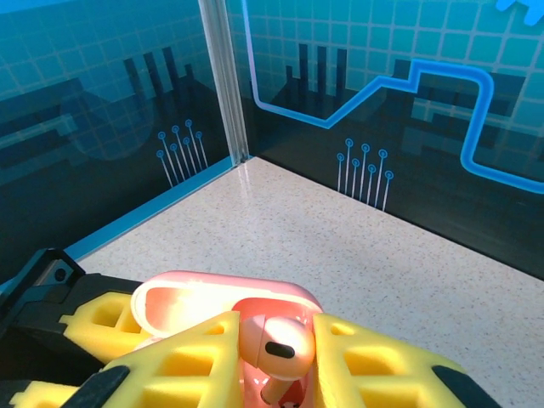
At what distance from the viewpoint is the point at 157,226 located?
2.314ft

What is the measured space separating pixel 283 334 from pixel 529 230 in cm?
56.5

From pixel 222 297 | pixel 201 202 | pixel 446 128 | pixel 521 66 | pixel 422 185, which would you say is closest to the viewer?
pixel 222 297

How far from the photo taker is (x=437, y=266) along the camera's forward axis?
0.56m

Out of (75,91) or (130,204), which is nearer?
(75,91)

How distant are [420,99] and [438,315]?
0.33 metres

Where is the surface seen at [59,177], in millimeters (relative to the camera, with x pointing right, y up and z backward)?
(-411, 58, -636)

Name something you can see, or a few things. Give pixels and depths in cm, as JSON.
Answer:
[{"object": "pink earbud", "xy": [279, 338], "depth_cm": 8.2}]

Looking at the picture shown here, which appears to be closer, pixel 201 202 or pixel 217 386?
pixel 217 386

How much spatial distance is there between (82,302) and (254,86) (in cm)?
72.6

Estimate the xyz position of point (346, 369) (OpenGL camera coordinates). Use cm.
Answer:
(1.4, -3.0, -6.2)

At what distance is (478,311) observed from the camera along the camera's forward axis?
0.49m

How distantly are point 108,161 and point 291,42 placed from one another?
0.44 meters

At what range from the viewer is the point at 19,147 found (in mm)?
572

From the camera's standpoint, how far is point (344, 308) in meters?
0.51

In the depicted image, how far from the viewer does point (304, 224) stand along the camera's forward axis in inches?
26.25

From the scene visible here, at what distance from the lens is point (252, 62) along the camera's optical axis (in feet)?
2.42

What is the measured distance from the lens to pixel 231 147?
90.4 centimetres
